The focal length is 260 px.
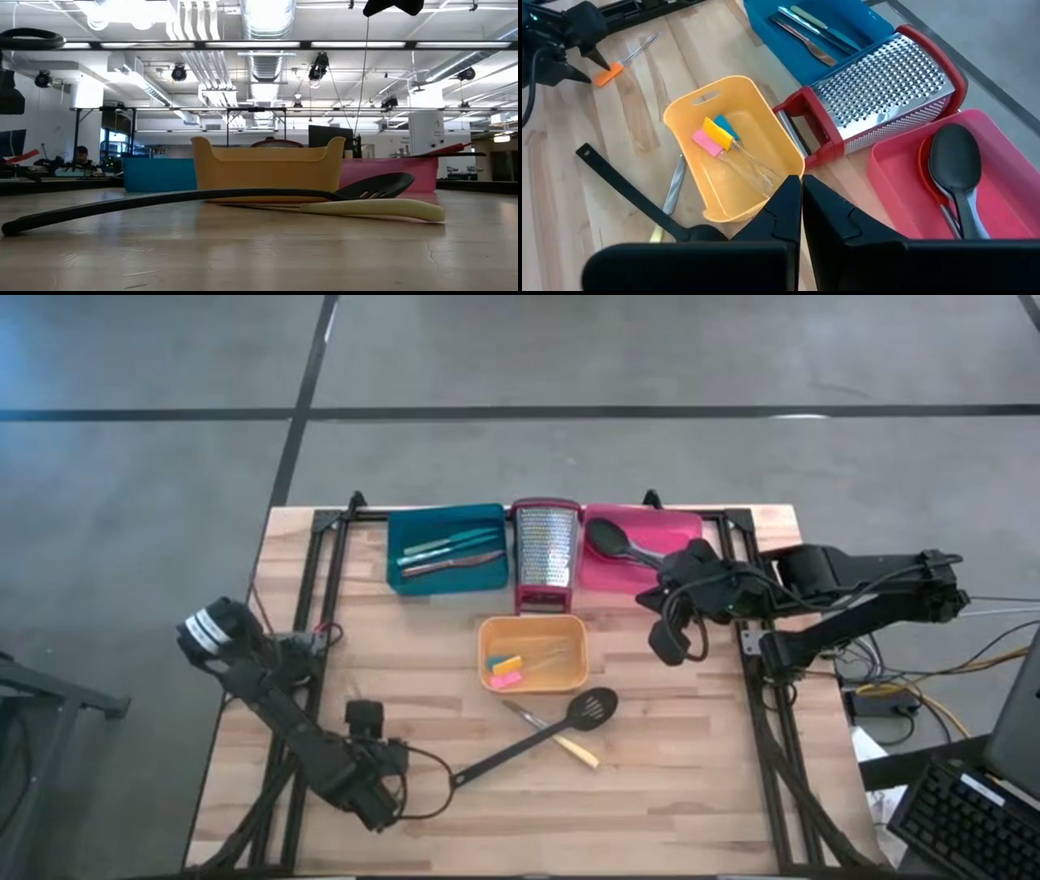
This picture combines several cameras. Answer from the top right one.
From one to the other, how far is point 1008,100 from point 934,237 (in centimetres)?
156.9

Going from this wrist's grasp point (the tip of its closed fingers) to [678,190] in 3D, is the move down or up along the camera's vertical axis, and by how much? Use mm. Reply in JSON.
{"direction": "down", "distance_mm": 54}

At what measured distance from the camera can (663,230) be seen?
14.95 inches

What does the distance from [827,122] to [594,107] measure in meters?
0.434

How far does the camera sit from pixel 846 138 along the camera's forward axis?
355 mm

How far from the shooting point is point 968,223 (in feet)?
1.043

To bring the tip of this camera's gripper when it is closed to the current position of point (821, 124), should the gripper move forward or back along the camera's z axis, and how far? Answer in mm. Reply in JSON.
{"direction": "forward", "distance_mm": 253}

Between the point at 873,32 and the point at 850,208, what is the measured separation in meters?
0.512

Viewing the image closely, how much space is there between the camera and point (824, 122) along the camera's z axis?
36.0 cm

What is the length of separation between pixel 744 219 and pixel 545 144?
1.251ft

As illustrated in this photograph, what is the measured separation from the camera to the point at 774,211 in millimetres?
73

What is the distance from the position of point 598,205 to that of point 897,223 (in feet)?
1.457

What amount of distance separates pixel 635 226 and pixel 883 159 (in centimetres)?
39.0

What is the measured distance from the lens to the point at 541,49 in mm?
383

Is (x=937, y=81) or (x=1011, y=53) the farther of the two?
(x=1011, y=53)

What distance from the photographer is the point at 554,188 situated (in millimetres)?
418

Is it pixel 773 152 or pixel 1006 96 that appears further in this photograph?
pixel 1006 96

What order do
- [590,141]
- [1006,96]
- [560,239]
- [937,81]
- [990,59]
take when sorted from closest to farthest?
[937,81]
[560,239]
[590,141]
[1006,96]
[990,59]

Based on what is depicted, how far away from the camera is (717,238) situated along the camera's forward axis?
369 millimetres

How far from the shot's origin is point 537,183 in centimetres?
42.3

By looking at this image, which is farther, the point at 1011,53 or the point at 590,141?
the point at 1011,53

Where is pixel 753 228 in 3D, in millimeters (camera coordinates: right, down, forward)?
(-7, 21, 64)

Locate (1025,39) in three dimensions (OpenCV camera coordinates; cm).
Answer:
(155.0, -65.9, 164.7)

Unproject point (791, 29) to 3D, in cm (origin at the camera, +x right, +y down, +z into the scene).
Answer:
(2.5, -23.9, 55.0)

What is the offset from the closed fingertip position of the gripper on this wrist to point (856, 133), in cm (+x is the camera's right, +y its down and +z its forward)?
(9.3, -3.2, 24.6)

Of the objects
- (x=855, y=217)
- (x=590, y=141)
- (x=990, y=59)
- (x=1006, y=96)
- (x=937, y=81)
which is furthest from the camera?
(x=990, y=59)

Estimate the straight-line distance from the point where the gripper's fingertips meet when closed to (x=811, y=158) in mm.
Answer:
261
